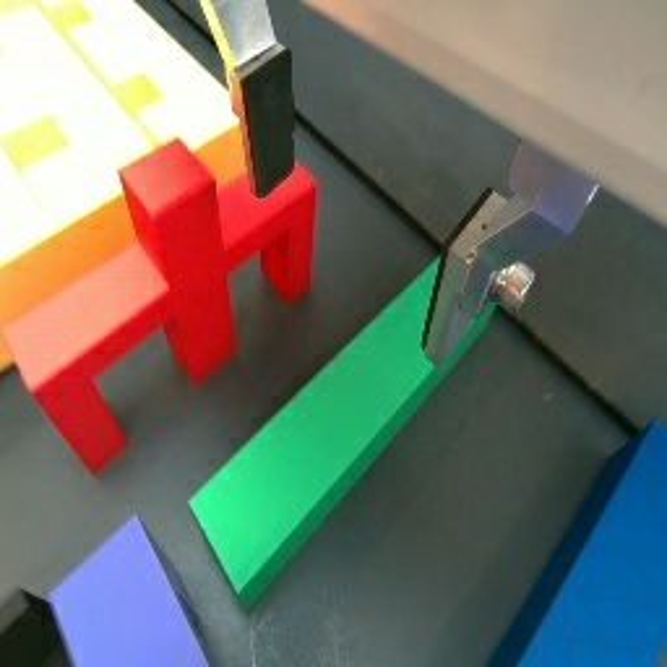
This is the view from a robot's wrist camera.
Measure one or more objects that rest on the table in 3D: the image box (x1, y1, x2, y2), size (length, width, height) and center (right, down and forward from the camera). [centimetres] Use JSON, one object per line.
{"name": "red block", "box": [120, 141, 234, 383], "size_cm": [3.2, 2.9, 10.0], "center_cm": [-7.5, -1.9, 20.9]}
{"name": "green rectangular block", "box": [190, 266, 492, 610], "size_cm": [16.9, 4.1, 3.7], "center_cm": [1.1, 3.4, 21.9]}

